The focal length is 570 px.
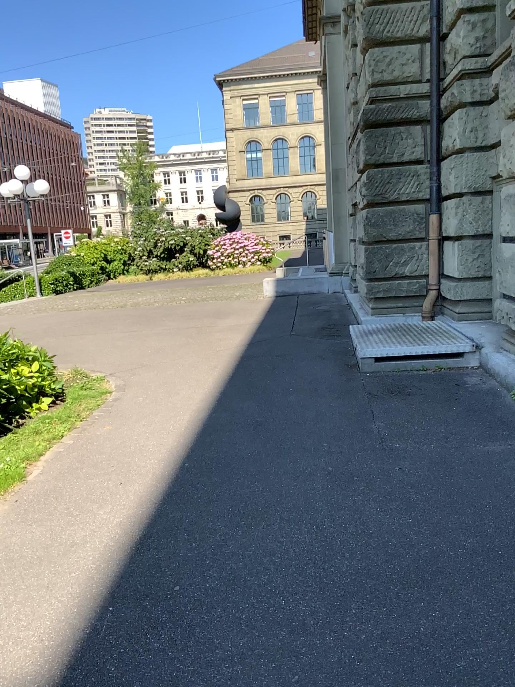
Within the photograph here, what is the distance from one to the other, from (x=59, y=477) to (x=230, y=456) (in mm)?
1095

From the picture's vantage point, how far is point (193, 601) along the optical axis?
7.55ft

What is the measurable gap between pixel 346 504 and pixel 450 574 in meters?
0.73

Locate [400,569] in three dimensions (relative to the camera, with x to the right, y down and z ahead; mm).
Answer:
(607, 986, 2410)

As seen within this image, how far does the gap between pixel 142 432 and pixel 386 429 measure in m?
1.79

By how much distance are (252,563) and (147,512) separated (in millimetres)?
793

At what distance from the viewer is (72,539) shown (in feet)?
9.39

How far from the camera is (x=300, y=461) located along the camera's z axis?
3.57m

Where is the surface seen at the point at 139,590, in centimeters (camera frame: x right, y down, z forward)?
(-49, 107, 240)

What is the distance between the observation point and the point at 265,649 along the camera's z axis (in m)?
2.01

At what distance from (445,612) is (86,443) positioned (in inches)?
111

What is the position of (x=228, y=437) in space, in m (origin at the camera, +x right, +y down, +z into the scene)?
(-0.20, 0.72, 4.06)

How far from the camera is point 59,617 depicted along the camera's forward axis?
227cm

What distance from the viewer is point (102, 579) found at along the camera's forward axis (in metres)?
2.50

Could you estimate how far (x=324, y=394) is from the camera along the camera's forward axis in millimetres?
4832

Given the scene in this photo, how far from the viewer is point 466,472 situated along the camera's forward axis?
10.6ft

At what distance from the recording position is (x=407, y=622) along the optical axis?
2092 mm
